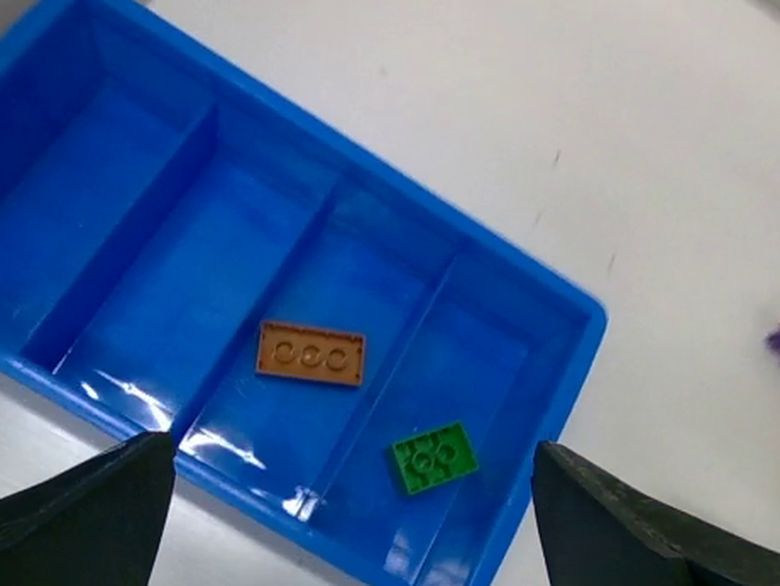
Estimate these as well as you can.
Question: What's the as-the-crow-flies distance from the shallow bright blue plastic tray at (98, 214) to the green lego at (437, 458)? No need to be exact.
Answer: 249mm

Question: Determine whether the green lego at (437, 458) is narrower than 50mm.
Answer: yes

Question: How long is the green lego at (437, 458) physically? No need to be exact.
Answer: 45mm

